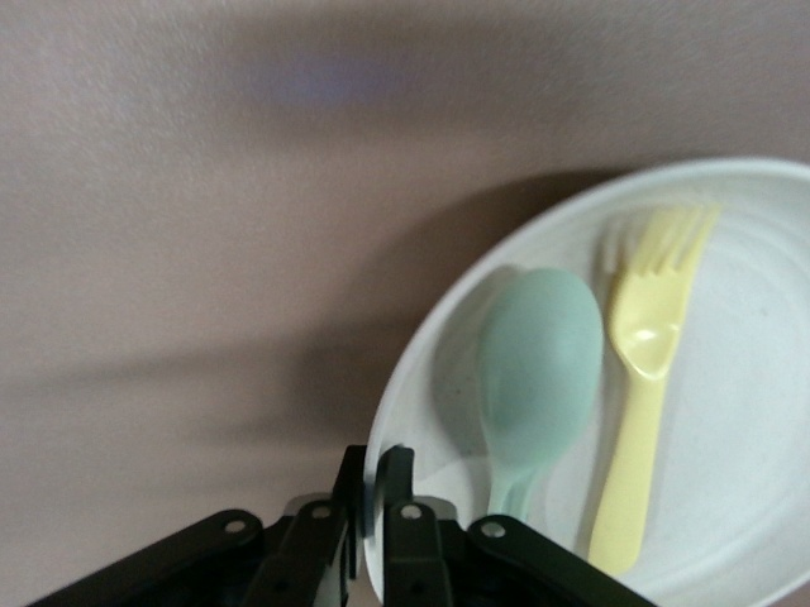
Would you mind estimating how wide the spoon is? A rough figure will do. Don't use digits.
Thirty-six millimetres.
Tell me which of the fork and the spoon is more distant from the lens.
The fork.
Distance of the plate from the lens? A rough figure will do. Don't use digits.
One hundred eighty millimetres.
